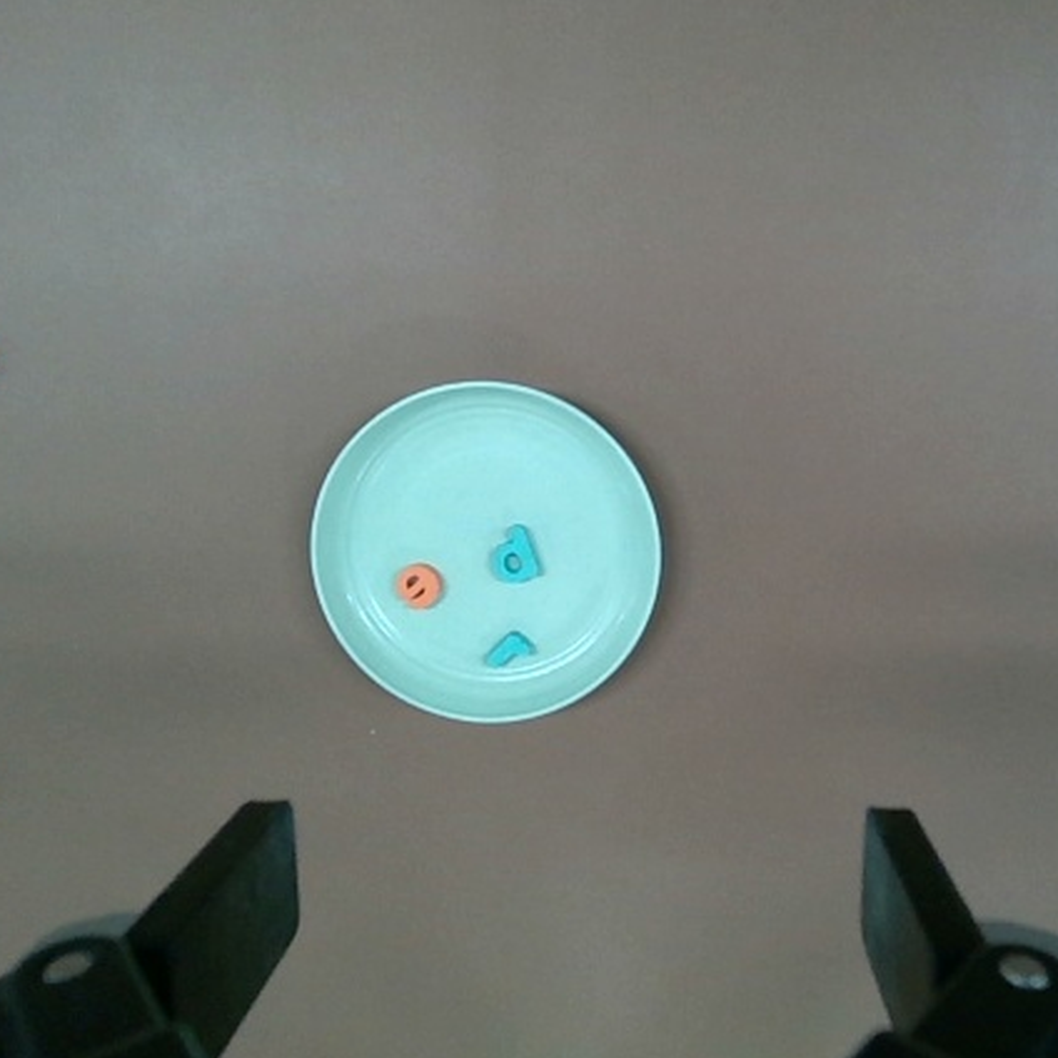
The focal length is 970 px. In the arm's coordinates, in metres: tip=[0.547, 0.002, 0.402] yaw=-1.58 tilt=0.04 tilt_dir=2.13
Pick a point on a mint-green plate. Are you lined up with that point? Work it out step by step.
Mint-green plate: at (460, 462)
Where the gripper would land: (647, 494)
Error right in the picture ≈ -0.108 m
Error up in the picture ≈ 0.015 m
Picture right, in the arm's axes = (cos(yaw), sin(yaw)) = (cos(-1.58), sin(-1.58)) = (-0.009, -1.000)
Picture up, in the arm's axes = (-sin(yaw), cos(yaw)) = (1.000, -0.009)
Move = error right * picture right + error up * picture up = -0.108 * (-0.009, -1.000) + 0.015 * (1.000, -0.009) = (0.016, 0.108) m
Target = tip + move = (0.547, 0.002) + (0.016, 0.108) = (0.563, 0.110) m
Distance to move = sqrt(0.016^2 + 0.108^2) = 0.109 m
Lined up (within 0.02 m)? 0.109 >= 0.02, so no
